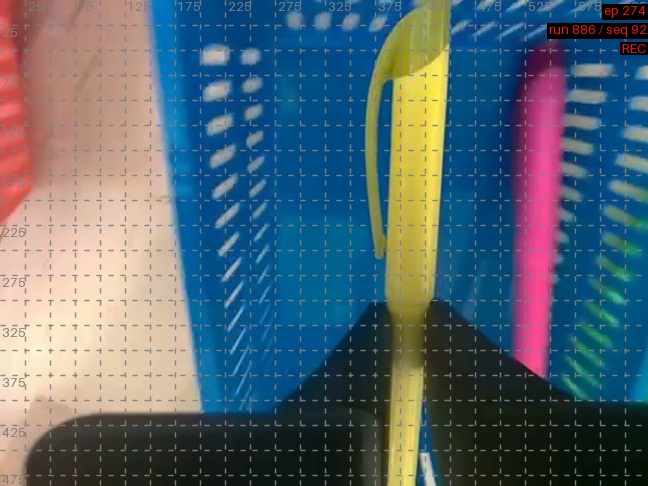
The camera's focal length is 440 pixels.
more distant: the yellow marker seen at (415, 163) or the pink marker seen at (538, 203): pink marker
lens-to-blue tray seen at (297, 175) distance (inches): 6
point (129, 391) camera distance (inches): 7
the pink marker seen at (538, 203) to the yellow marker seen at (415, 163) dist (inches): 2
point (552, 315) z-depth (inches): 5
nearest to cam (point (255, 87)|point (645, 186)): point (645, 186)
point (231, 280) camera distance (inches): 4
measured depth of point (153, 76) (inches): 5
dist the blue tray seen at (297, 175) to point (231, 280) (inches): 2
